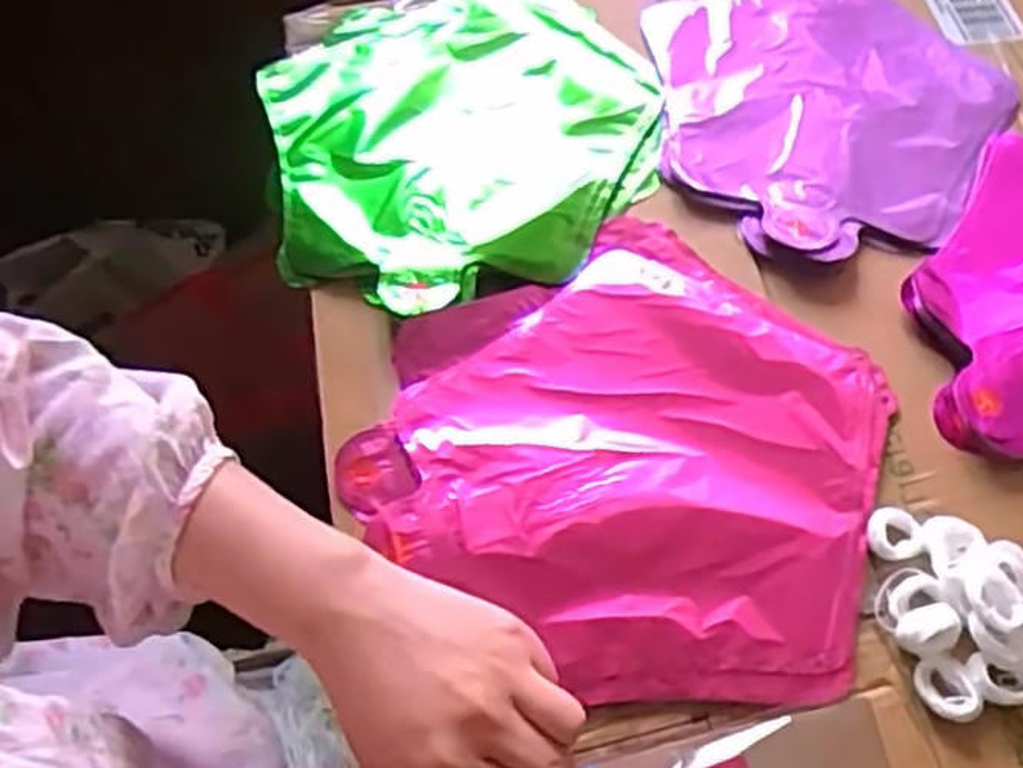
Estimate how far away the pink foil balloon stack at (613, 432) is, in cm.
47.7
